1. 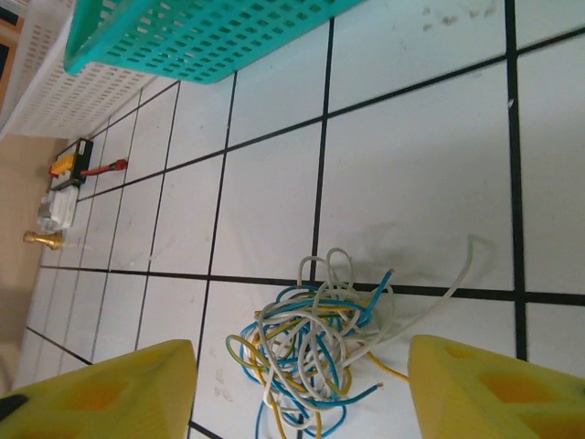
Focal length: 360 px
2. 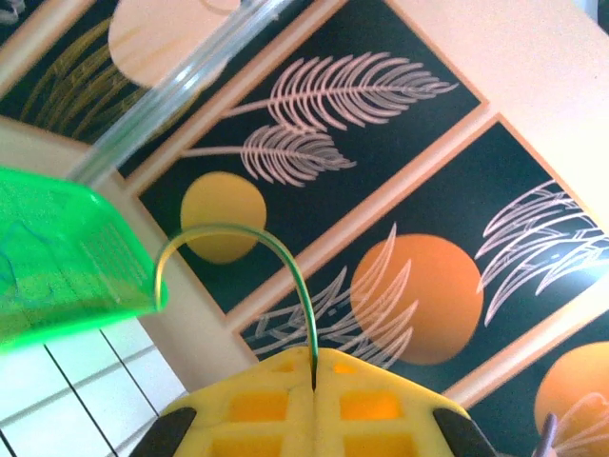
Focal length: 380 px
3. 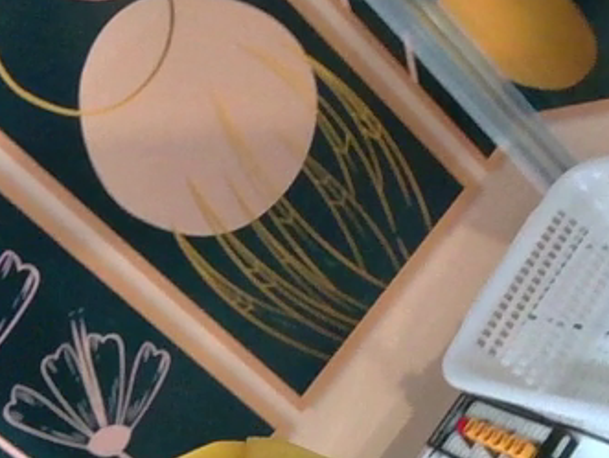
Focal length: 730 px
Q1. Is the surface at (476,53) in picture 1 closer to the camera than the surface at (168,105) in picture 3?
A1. yes

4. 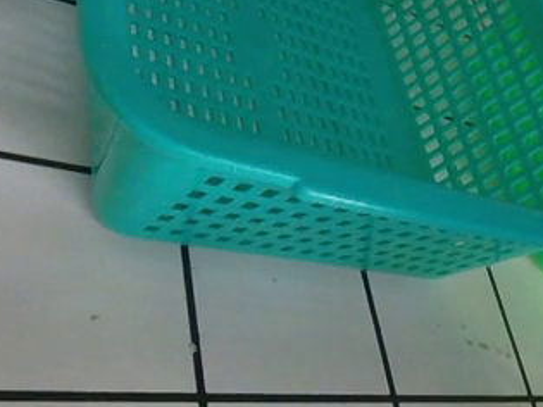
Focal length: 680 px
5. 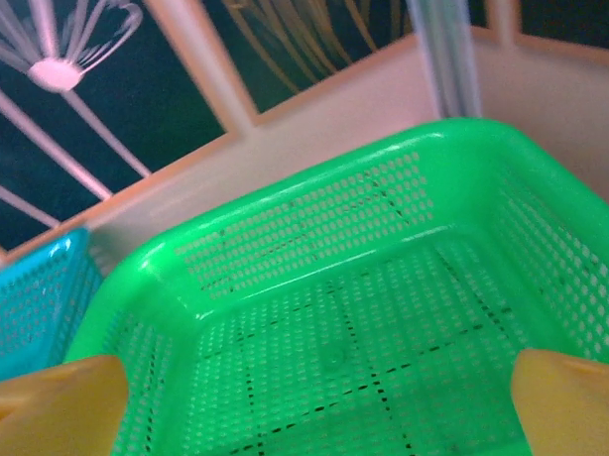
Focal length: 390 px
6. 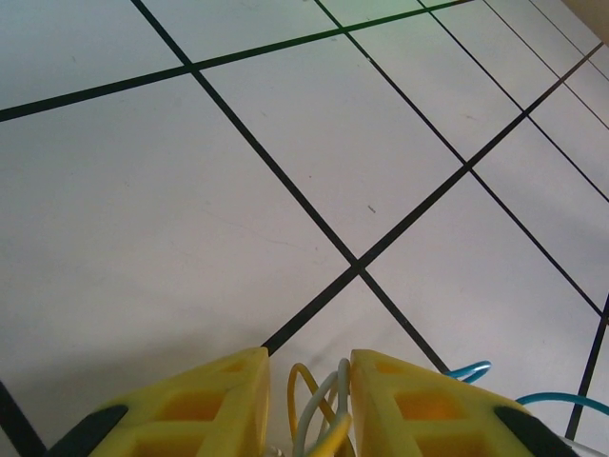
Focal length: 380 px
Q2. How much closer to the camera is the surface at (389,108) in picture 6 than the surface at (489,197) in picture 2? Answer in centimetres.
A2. 45.3 cm

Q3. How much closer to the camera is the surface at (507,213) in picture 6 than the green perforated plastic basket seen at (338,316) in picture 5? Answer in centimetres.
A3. 15.2 cm

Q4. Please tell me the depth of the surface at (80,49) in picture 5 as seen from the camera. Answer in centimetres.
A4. about 38.3 cm

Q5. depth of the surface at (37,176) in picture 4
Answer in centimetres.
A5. about 28.0 cm

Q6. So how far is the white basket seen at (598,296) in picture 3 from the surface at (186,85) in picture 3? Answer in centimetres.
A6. about 45.1 cm

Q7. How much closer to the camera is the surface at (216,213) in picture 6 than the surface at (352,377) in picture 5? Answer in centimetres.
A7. 17.5 cm

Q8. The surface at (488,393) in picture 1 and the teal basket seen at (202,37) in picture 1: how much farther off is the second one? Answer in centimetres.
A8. about 17.4 cm

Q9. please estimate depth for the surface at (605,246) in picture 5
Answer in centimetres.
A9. about 19.9 cm

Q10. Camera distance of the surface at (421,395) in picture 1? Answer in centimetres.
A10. about 8.5 cm

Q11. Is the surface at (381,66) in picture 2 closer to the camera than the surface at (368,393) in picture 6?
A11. no

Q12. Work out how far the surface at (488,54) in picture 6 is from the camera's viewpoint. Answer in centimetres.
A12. about 27.4 cm

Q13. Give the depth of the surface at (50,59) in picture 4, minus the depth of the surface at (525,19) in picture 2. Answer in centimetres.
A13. -31.6 cm

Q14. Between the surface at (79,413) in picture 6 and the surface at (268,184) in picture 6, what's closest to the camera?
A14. the surface at (79,413) in picture 6

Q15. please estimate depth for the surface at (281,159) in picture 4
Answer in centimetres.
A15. about 19.9 cm

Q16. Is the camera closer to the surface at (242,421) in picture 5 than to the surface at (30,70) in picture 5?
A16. yes

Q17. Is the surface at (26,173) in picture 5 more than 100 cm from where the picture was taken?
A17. no

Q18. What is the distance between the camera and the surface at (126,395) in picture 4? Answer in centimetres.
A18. about 24.8 cm

